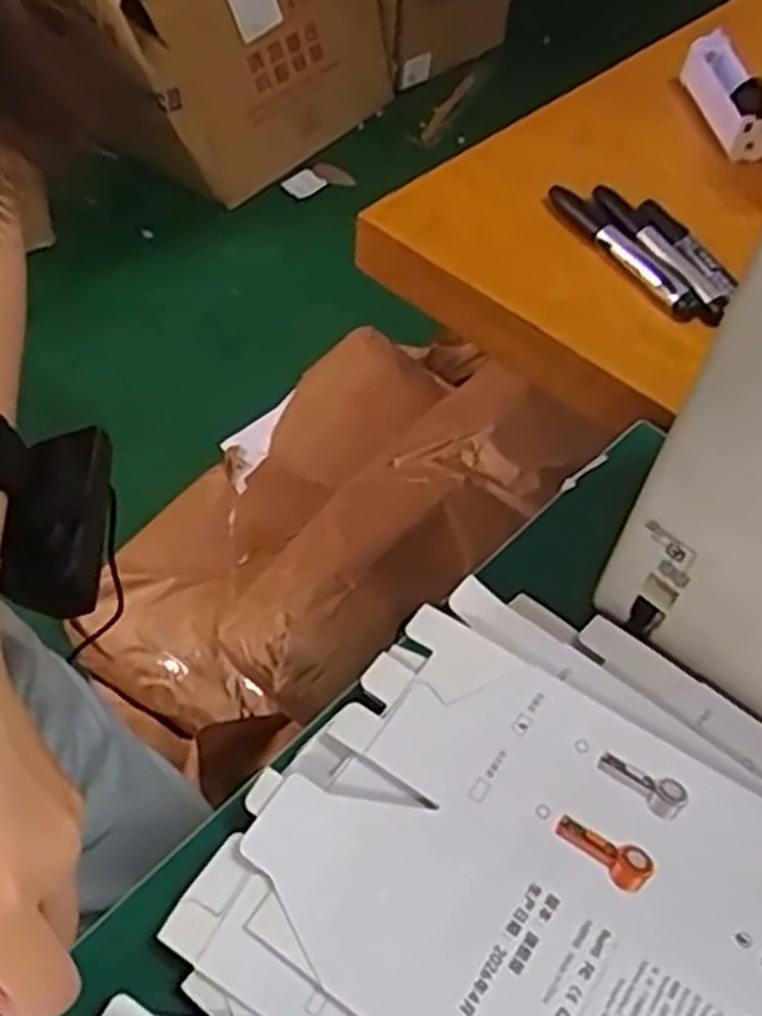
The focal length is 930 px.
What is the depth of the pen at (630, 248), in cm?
56.1
